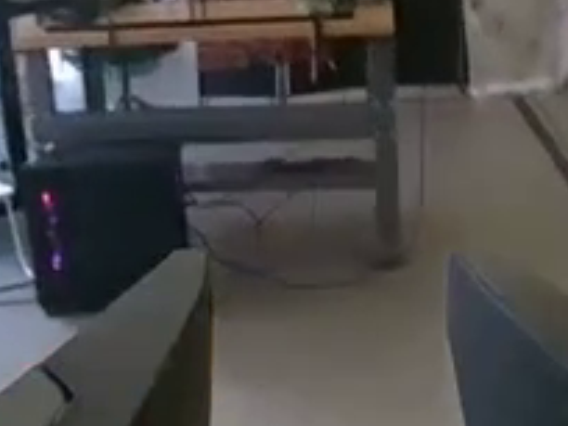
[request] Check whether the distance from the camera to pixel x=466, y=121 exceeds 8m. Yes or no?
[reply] no
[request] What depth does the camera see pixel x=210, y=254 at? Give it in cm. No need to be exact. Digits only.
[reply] 331
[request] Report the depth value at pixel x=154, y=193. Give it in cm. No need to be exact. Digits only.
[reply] 277
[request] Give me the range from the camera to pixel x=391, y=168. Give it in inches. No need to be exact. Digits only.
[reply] 122
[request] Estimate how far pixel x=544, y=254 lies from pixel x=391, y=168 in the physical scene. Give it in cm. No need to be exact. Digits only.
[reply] 60
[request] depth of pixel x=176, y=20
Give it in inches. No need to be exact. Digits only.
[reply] 114
